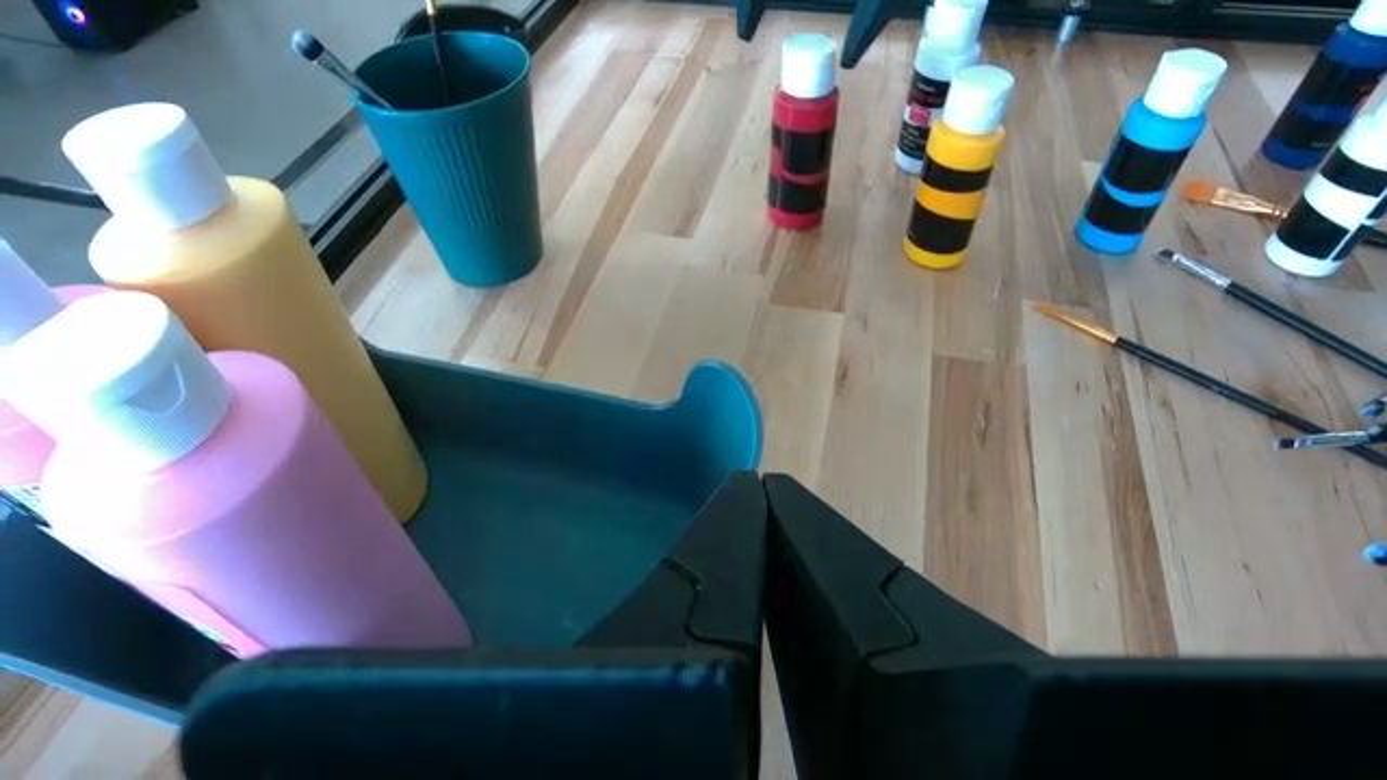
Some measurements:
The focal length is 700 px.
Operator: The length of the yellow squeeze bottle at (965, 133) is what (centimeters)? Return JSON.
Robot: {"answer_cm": 10.0}
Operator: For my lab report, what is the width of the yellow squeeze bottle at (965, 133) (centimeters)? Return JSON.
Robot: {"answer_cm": 3.1}
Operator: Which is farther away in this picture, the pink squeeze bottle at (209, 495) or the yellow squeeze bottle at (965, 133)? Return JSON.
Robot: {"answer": "yellow squeeze bottle"}
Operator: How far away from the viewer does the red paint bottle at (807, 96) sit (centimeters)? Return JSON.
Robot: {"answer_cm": 34.8}
